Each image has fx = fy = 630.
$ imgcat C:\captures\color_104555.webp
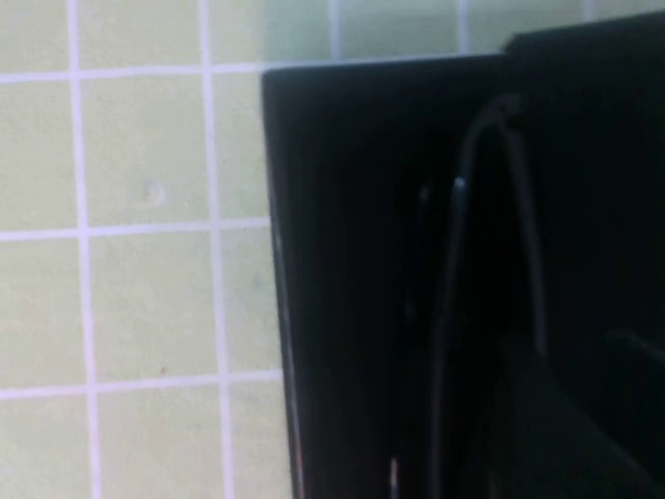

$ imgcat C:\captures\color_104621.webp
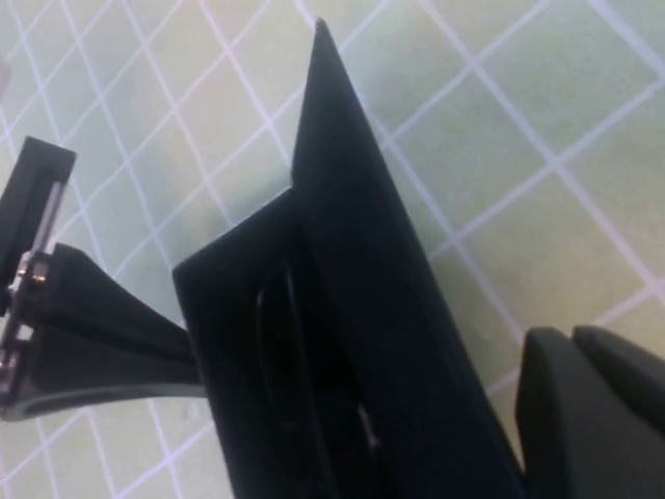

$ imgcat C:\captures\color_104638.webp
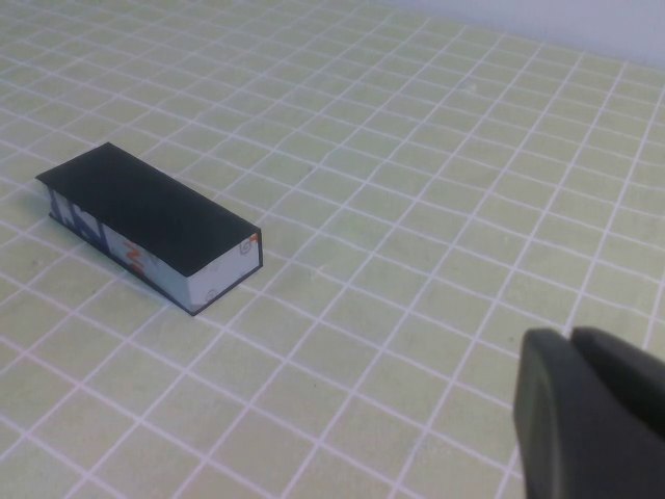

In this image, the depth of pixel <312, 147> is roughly sixty-three centimetres.
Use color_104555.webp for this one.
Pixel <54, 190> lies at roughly nineteen centimetres from the camera.
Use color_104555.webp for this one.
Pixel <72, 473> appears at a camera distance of nineteen centimetres.
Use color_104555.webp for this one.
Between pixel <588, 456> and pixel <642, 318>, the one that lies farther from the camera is pixel <642, 318>.
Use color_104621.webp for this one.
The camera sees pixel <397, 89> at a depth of twenty-eight centimetres.
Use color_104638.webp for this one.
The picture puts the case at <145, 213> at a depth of forty-five centimetres.
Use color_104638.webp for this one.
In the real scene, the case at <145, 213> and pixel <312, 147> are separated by twenty-two centimetres, point to point.
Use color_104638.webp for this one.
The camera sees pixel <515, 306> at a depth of forty-six centimetres.
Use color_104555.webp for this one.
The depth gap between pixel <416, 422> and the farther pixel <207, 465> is three centimetres.
